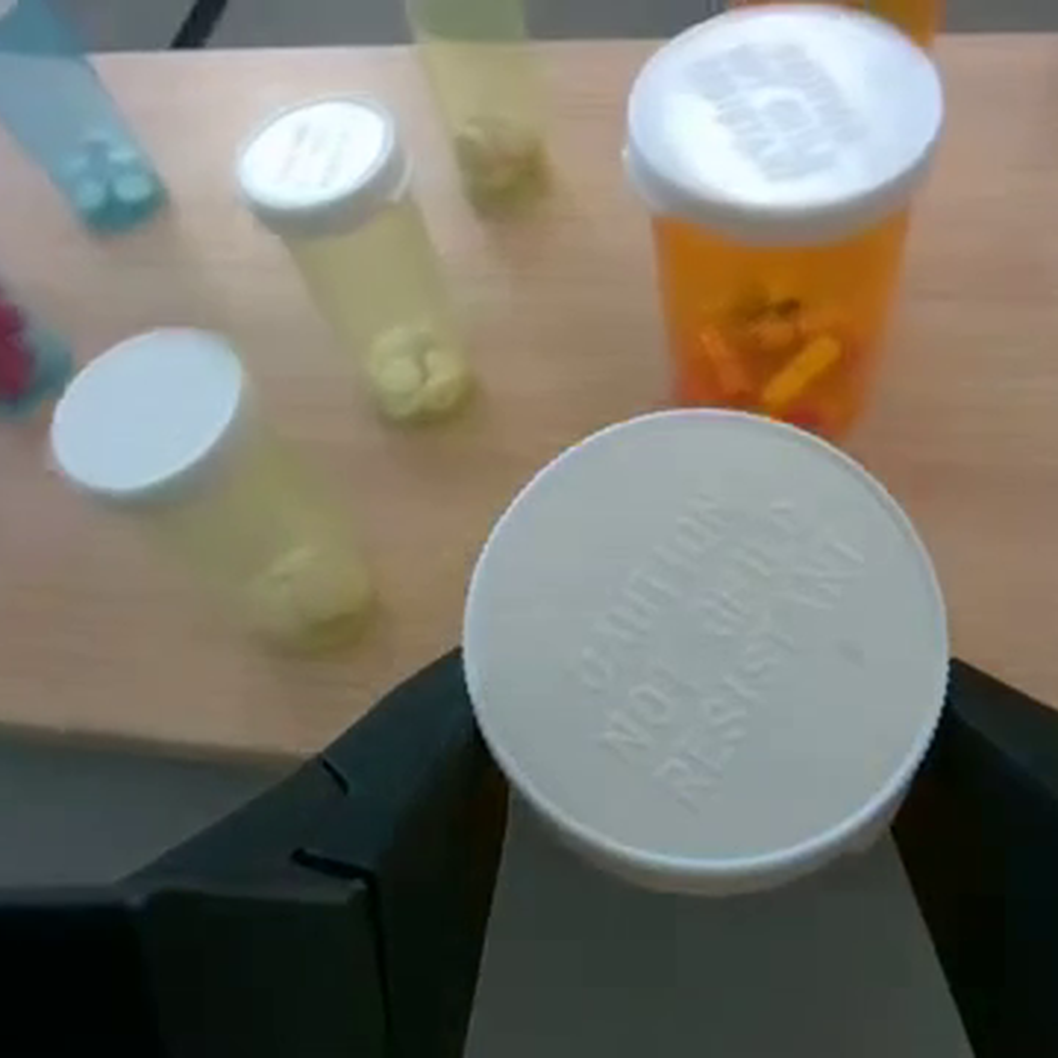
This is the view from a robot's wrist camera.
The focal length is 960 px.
**Question:** If one sentence says the orange bottle at (x=783, y=145) is not left of centre and another says the orange bottle at (x=783, y=145) is not right of centre, which sentence is wrong, the first or the second?
**Answer:** The second.

**Question:** If the camera panned right, would the orange bottle at (x=783, y=145)'s distance from the centre of the view grow?
**Answer:** No.

**Question:** A curtain is lowered over the photo from its top edge. Which of the orange bottle at (x=783, y=145) or the white cap at (x=709, y=621) gets covered first?
**Answer:** The orange bottle.

